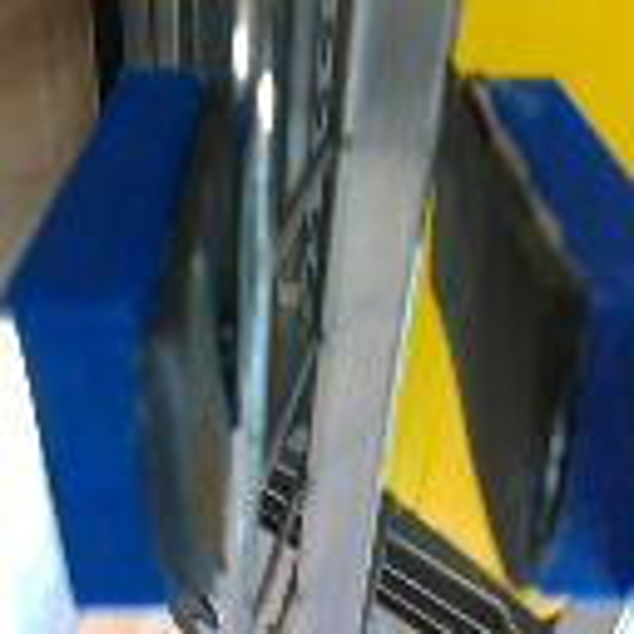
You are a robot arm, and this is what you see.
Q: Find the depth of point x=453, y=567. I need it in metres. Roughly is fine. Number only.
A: 0.27
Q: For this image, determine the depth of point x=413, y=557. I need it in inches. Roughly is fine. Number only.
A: 11
